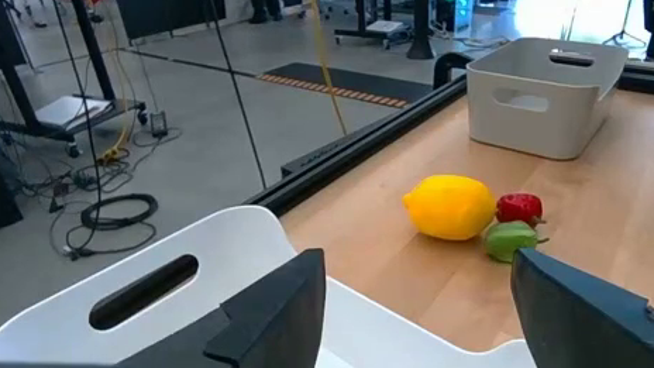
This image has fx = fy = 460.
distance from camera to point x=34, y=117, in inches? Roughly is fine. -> 100 in
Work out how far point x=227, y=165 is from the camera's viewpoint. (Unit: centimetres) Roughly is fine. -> 234 cm
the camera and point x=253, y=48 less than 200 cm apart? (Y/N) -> N
